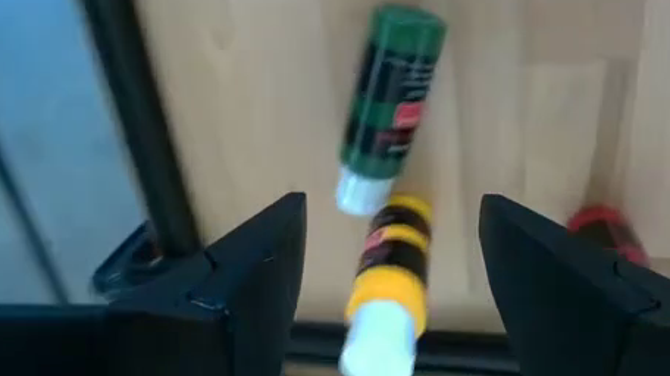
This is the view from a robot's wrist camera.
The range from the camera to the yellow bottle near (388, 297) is 0.192 metres.
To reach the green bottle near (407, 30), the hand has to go right.
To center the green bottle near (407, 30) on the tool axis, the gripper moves 0.014 metres to the right and 0.028 metres up.
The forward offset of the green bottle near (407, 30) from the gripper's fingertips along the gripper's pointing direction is 0.102 metres.
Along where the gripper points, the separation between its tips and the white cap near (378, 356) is 0.042 metres.
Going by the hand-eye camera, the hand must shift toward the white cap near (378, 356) down.
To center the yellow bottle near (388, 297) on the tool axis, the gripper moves 0.006 metres to the right and 0.074 metres down.
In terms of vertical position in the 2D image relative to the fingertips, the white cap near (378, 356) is further down.
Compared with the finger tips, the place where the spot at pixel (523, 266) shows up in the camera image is lower.
